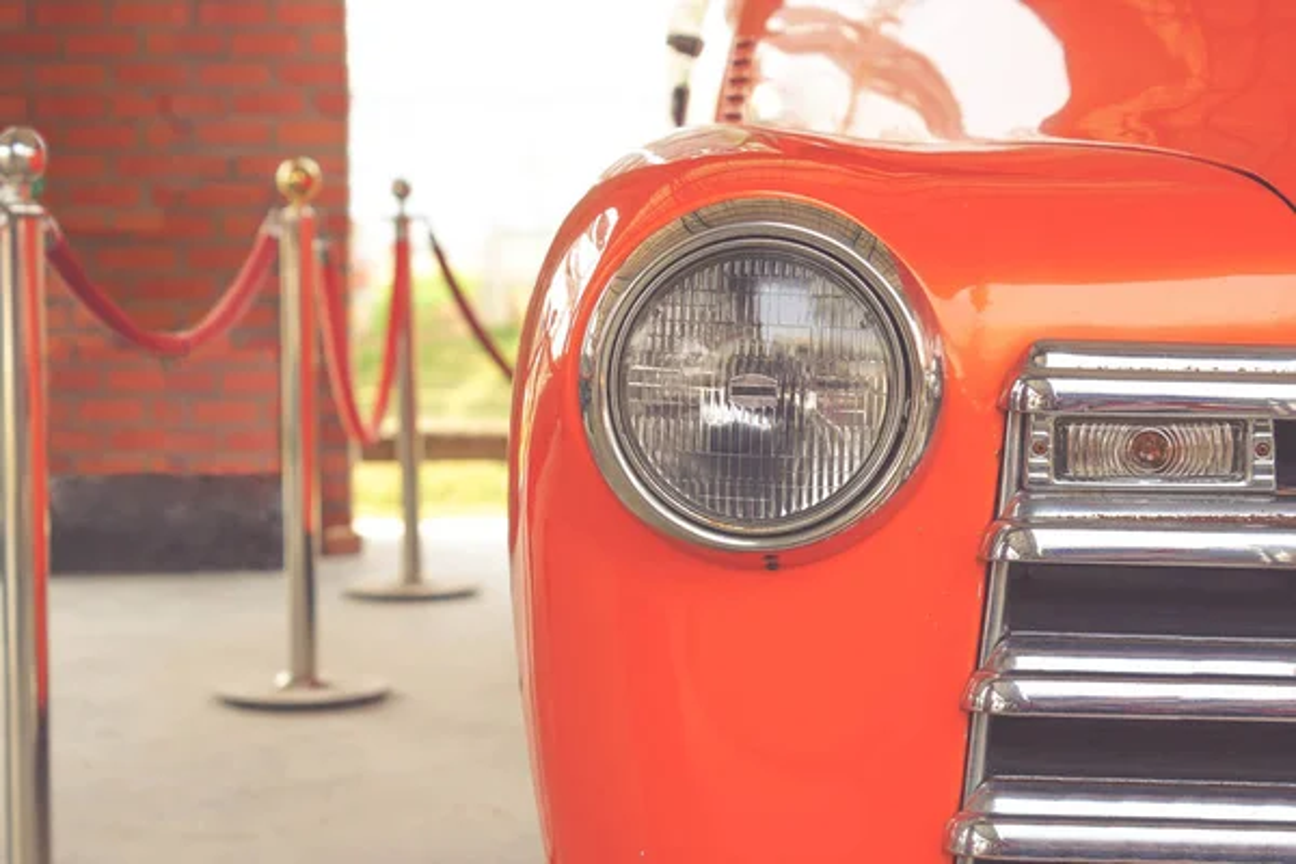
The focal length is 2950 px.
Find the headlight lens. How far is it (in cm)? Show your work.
Location: (757, 379)
Endpoints: (601, 465), (903, 297)
Apparent span = √((903 − 601)² + (465 − 297)²) = 346 px
Real span ≈ 20.0 cm
Depth = focal length × real span / apparent span = 2950 × 20.0 / 346 = 170.5 cm
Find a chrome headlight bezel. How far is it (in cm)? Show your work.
Location: (824, 251)
Endpoints: (582, 407), (932, 329)
Apparent span = √((932 − 582)² + (407 − 329)²) = 359 px
Real span ≈ 20.7 cm
Depth = focal length × real span / apparent span = 2950 × 20.7 / 359 = 170.1 cm
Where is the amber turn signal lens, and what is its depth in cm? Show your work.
Location: (1152, 450)
Endpoints: (1059, 450), (1245, 450)
Apparent span = 1245 − 1059 = 186 px
Real span ≈ 10.8 cm
Depth = focal length × real span / apparent span = 2950 × 10.8 / 186 = 171.3 cm
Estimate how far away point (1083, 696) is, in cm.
169.6
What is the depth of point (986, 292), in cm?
172.4
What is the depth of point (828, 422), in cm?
170.1
